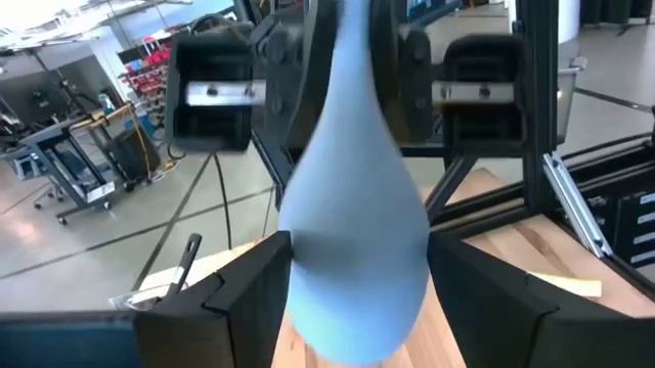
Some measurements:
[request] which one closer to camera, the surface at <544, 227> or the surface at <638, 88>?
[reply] surface at <544, 227>
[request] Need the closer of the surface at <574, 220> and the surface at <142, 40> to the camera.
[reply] surface at <574, 220>
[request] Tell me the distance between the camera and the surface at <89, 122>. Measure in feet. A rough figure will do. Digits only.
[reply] 12
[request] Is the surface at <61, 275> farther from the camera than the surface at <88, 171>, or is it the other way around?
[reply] surface at <88, 171>
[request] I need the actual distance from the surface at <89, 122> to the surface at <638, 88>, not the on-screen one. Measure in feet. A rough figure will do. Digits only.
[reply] 17
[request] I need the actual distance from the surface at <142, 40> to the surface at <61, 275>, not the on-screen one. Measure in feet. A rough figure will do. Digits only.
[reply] 11
